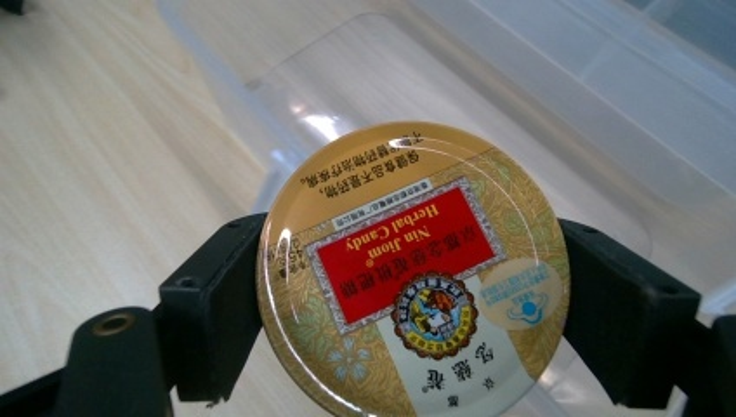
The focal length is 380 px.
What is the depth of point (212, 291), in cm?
6.5
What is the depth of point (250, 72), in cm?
30.9
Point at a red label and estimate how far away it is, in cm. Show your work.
Position in the image: (427, 238)
Edges: (332, 287), (476, 221)
Span in the image = sqrt((476 - 332)**2 + (287 - 221)**2) = 158 px
True span ~ 3.4 cm
Distance from the camera = focal length * true span / span in the image = 380 * 3.4 / 158 = 8.2 cm
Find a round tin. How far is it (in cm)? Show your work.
Position in the image: (415, 270)
Edges: (259, 268), (568, 268)
Span in the image = 568 - 259 = 309 px
True span ~ 6.5 cm
Distance from the camera = focal length * true span / span in the image = 380 * 6.5 / 309 = 8.0 cm
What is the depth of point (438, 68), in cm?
32.0
